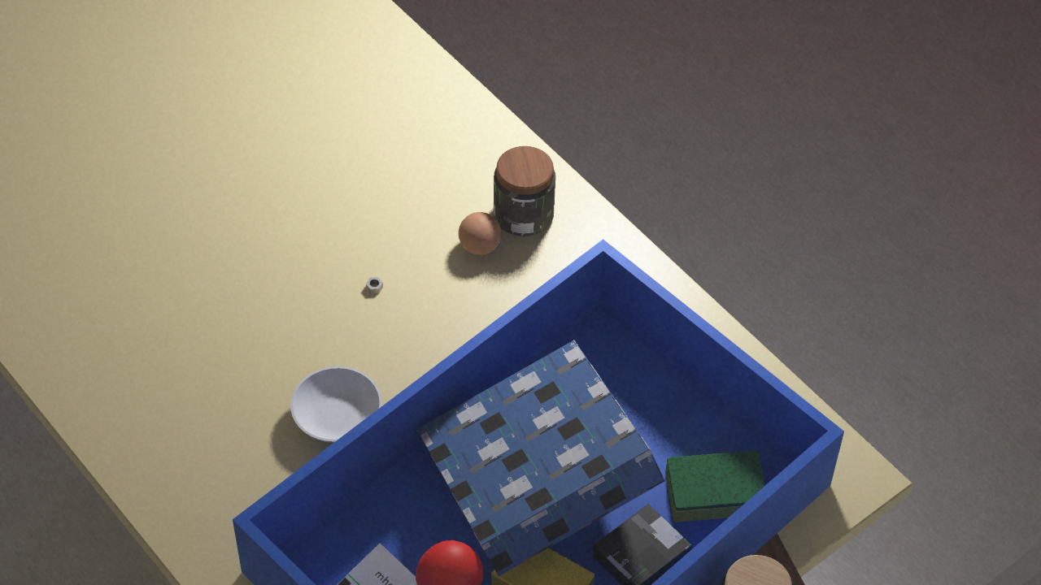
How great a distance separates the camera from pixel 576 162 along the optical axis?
3.97 m

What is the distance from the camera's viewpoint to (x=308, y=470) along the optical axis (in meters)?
2.42

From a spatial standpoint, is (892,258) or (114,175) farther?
(892,258)

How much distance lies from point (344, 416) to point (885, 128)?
176.4 centimetres

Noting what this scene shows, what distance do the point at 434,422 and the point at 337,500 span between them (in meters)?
0.15

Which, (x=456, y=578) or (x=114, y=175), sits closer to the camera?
(x=456, y=578)

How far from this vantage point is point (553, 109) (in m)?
4.05

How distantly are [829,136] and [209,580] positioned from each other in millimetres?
1936

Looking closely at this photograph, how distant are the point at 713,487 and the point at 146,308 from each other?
2.531 feet

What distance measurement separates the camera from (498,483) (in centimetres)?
242.2

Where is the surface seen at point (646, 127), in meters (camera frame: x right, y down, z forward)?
(0.243, -0.318, 4.029)

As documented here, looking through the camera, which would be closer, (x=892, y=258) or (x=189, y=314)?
(x=189, y=314)

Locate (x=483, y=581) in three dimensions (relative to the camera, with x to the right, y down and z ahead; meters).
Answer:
(-0.044, 0.341, 2.471)

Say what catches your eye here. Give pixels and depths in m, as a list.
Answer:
- box [641,548]: 2.470 m
- ball [479,233]: 2.732 m

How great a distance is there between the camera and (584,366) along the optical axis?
251.2 cm

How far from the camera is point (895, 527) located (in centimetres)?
349.2

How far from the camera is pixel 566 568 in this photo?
8.002 ft

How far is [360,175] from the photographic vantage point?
285.5cm
